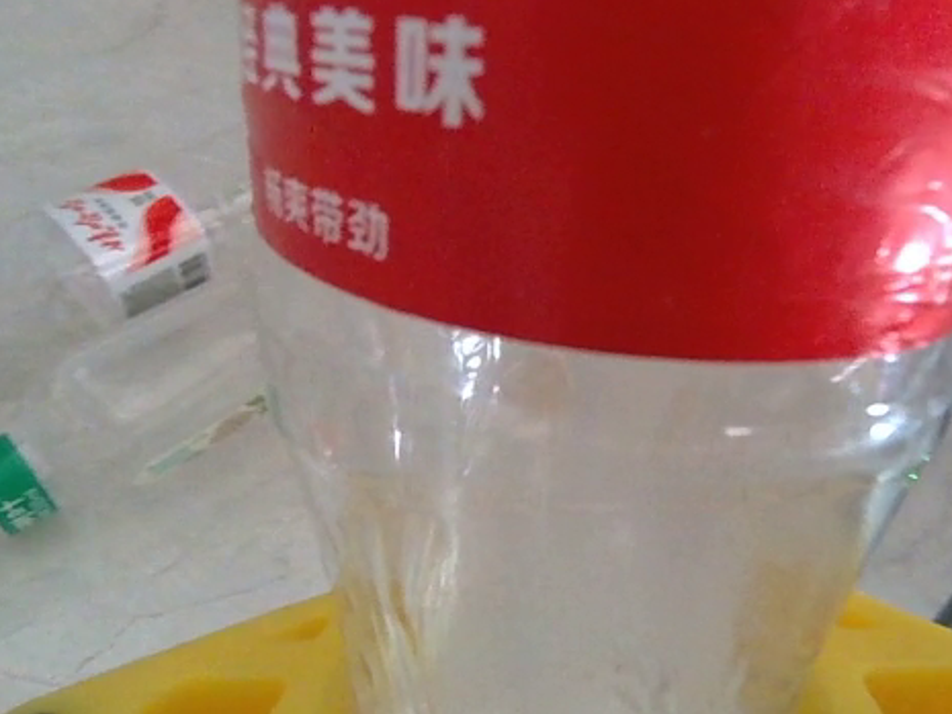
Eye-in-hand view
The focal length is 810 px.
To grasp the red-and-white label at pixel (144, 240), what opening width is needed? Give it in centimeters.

4.8 centimeters.

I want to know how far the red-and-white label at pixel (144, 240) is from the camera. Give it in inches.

13.8 inches.

